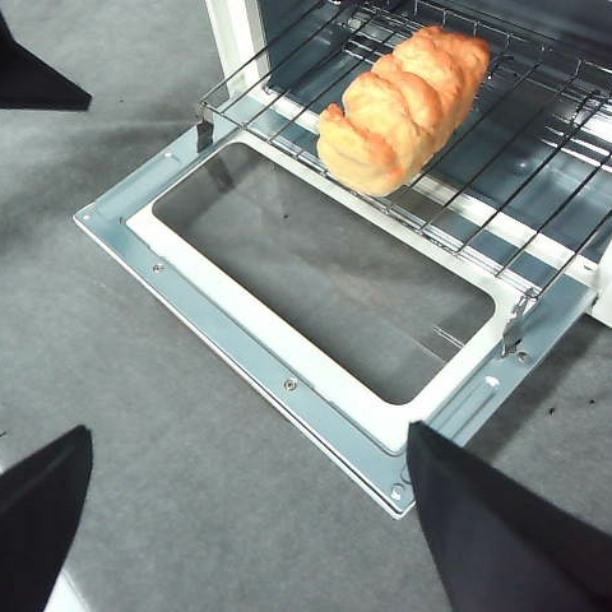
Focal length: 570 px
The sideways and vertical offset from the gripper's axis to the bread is 7.9 centimetres right and 5.9 centimetres up.
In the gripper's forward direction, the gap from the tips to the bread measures 20.6 centimetres.
